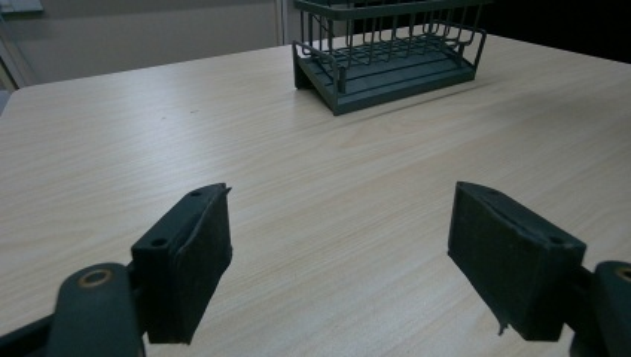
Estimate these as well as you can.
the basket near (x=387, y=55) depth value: 43.0 centimeters.
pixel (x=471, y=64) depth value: 44.4 centimeters.
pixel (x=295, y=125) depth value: 35.7 centimeters.
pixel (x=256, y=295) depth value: 18.8 centimeters.
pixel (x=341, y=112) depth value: 37.4 centimeters.
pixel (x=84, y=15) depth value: 135.9 centimeters.
